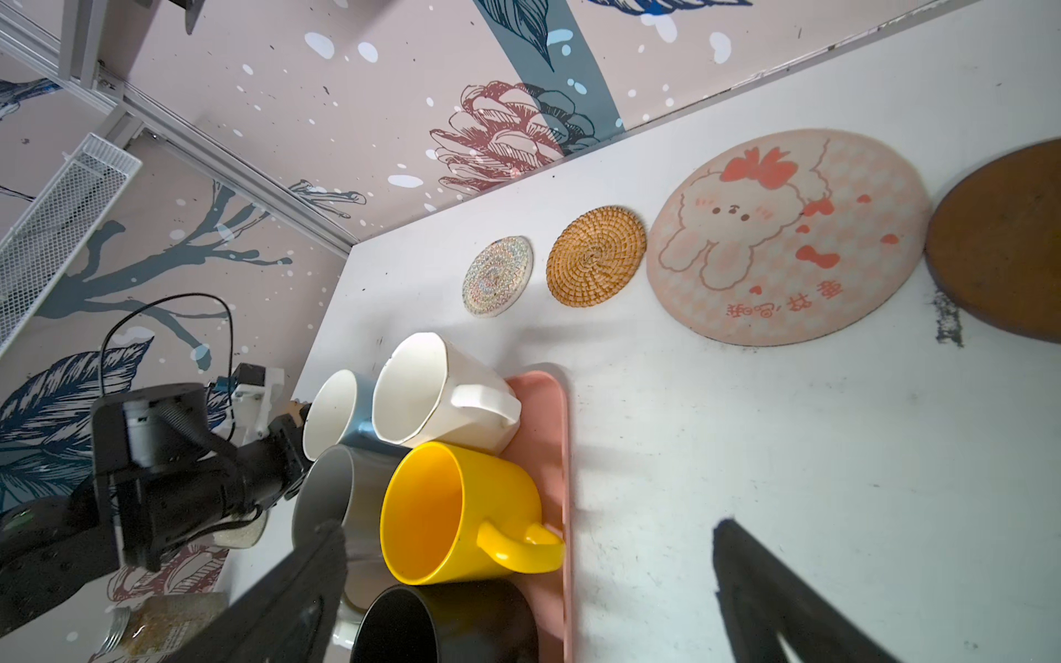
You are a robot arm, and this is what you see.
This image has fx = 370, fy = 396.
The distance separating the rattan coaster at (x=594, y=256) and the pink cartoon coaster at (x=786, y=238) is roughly 15.8 cm.
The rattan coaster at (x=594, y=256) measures 10.7 cm across.
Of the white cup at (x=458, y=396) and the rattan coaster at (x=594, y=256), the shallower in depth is the white cup.
